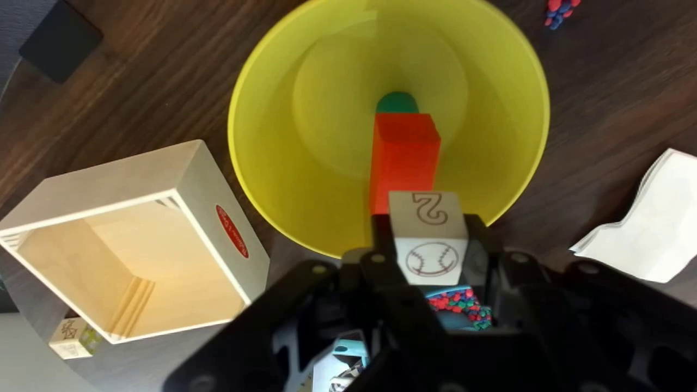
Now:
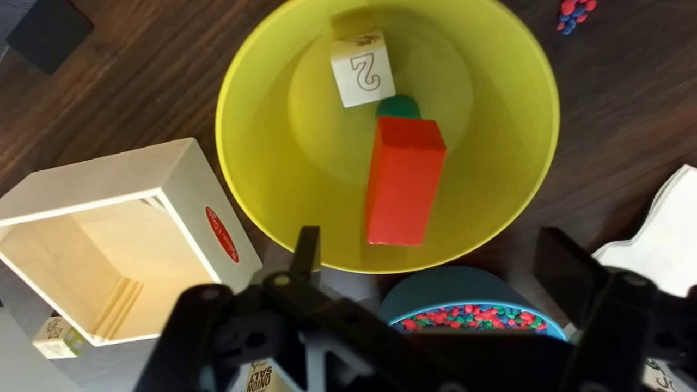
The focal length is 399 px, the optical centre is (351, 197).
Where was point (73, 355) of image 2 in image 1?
[88, 354]
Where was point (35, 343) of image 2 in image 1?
[51, 344]
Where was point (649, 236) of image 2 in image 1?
[638, 217]
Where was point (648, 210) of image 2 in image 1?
[636, 192]
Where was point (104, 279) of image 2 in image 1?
[117, 279]
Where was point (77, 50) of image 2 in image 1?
[87, 59]
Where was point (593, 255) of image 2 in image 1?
[586, 237]
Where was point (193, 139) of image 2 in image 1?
[201, 141]
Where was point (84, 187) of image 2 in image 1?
[99, 190]
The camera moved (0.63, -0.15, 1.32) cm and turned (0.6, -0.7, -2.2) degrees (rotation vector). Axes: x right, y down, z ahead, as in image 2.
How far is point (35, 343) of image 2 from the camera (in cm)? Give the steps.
Same point in image 1: (51, 344)
Lens distortion: small
Corrected for the turn = (51, 344) rotated by (-0.6, 0.7, 2.2) degrees = (52, 336)
Disparity in x = 52 - 35 = 17 px
Pixels from centre = 52 - 351 = -299 px
Depth = (focal length × move right - pixels from centre × move ahead) / disparity = (399 × 0.63 - (-299) × 1.32) / 17 = (251.37 - (-394.68)) / 17 = 646.05 / 17 = 38.0 cm
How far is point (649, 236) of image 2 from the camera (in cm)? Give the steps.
Same point in image 1: (638, 217)
Lens distortion: small
Corrected for the turn = (638, 217) rotated by (-0.6, 0.7, 2.2) degrees = (645, 233)
Disparity in x = 645 - 649 = -4 px, too small to triangulate
Depth ≈ 31.9 cm
